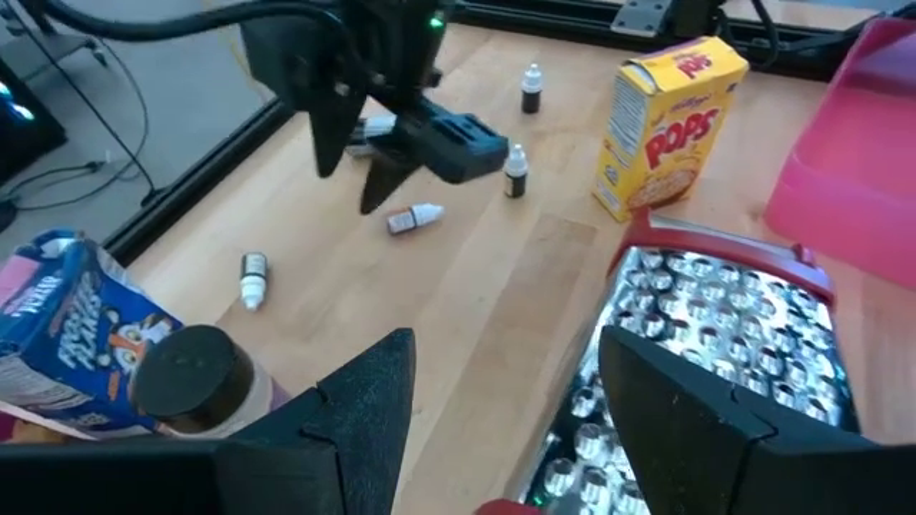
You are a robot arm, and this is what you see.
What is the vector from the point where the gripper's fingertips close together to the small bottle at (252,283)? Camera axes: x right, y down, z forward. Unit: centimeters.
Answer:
(-16.6, -0.3, 23.4)
